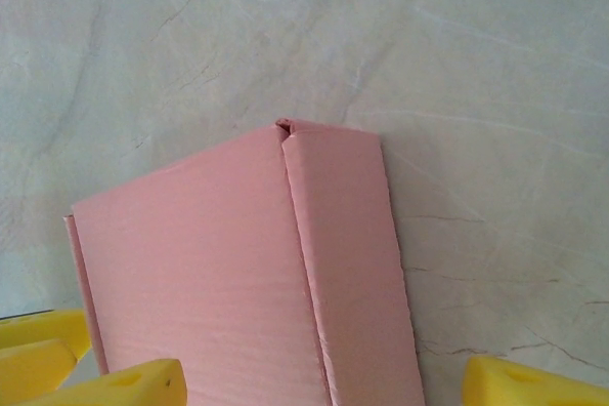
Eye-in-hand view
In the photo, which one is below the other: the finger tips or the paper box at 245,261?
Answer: the finger tips
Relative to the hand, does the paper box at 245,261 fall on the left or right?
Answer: left
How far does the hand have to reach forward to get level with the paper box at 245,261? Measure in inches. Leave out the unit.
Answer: 1.2
